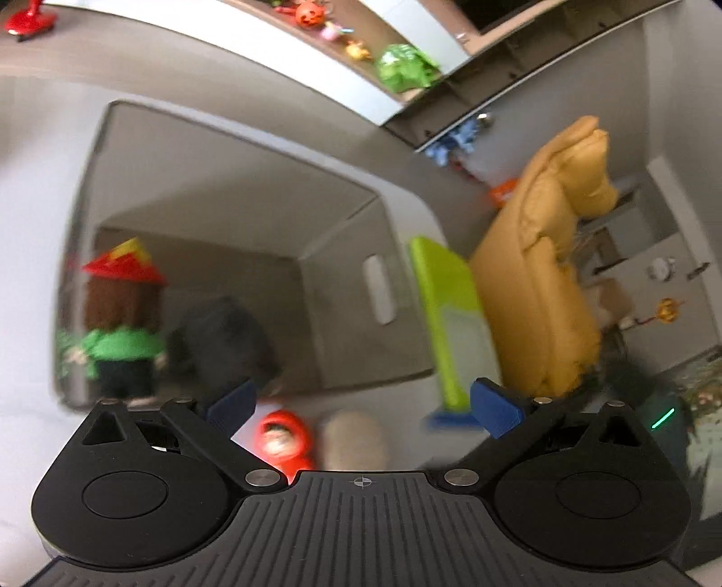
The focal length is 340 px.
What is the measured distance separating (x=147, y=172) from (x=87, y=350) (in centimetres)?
15.0

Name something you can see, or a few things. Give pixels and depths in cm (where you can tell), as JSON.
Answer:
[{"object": "grey see-through bin", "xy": [343, 288]}, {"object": "round beige pouch", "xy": [354, 440], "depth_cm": 32.6}, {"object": "yellow sofa", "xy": [542, 279], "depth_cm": 86.8}, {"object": "lime green tray", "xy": [445, 315], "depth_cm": 59.2}, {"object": "dark grey plush", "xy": [224, 339], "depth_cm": 24.2}]

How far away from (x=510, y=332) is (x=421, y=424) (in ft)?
1.958

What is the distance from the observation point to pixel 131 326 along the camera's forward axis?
0.198 meters

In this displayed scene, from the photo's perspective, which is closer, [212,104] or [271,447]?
[271,447]

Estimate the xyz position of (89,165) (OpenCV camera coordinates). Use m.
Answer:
(-0.213, -0.103, 0.186)

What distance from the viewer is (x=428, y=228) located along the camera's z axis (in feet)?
2.449

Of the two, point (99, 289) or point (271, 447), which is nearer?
point (99, 289)

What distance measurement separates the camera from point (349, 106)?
165.2 cm

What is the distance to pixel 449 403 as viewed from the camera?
20.52 inches

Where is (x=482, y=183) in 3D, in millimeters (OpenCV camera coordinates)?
(1196, -1116, 3062)

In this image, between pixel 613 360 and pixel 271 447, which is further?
pixel 613 360

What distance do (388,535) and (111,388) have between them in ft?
0.754

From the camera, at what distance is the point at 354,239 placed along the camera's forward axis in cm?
35.6

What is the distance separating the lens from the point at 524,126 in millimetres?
2175

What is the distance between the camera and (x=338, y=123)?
1525 millimetres

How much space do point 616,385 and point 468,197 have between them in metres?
2.322

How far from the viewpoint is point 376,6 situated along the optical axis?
1.090 m
